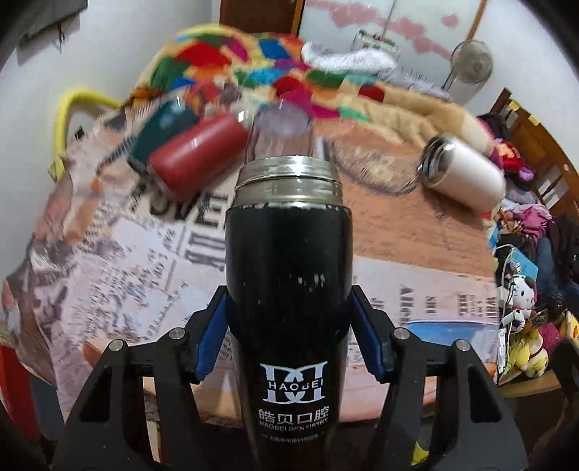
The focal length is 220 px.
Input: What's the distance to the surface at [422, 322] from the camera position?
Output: around 191 mm
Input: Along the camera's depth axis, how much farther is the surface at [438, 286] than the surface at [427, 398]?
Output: around 61 mm
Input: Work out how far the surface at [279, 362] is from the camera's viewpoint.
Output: around 85 mm
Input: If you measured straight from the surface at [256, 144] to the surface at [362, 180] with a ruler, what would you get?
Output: around 147 mm
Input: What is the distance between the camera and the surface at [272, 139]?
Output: around 174 mm
